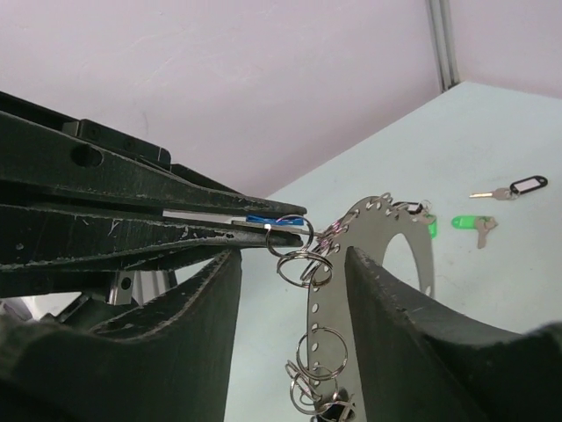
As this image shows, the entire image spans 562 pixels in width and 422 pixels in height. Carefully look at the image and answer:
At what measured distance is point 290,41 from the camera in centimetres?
69.3

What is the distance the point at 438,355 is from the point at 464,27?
83.8 cm

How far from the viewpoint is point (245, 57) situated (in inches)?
26.74

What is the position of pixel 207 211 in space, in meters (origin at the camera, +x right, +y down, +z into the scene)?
(-0.027, 0.000, 0.139)

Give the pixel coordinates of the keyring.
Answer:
(327,239)

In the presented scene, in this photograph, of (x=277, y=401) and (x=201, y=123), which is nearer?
(x=277, y=401)

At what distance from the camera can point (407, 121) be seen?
2.458ft

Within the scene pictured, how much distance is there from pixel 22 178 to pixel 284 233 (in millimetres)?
87

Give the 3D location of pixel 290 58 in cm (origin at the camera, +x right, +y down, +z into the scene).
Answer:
(1.8, -28.5, 70.6)

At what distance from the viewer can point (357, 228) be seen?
0.619ft

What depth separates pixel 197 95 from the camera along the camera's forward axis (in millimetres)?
679

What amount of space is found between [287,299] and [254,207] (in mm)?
385

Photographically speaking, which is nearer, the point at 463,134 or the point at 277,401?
the point at 277,401

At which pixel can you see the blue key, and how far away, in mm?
(263,220), 144 mm

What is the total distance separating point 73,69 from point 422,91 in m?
0.689

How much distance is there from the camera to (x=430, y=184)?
1.887ft

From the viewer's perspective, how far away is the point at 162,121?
0.676 m

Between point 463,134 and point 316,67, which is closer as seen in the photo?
point 463,134

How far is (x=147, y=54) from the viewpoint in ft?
2.049
